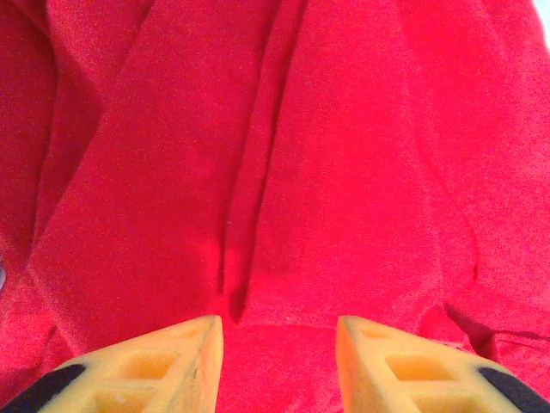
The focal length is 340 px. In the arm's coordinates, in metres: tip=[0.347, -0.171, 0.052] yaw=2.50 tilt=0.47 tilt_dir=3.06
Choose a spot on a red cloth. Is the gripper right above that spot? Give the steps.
Red cloth: pixel (281, 168)
Spot straight below the gripper: (251, 275)
Gap right in the picture ≈ 0.012 m
Gap up in the picture ≈ 0.036 m
Picture right, in the arm's axes = (cos(yaw), sin(yaw)) = (cos(2.50), sin(2.50)) = (-0.801, 0.598)
Picture up, in the arm's axes = (-sin(yaw), cos(yaw)) = (-0.598, -0.801)
Move = gap right × picture right + gap up × picture up = 0.012 × (-0.801, 0.598) + 0.036 × (-0.598, -0.801) = (-0.031, -0.022) m
Target = tip + move = (0.347, -0.171) + (-0.031, -0.022) = (0.316, -0.193) m
Length of the move = √((-0.031)² + (-0.022)²) = 0.038 m
Lined up (within 0.02 m)? 0.038 ≥ 0.02, so no
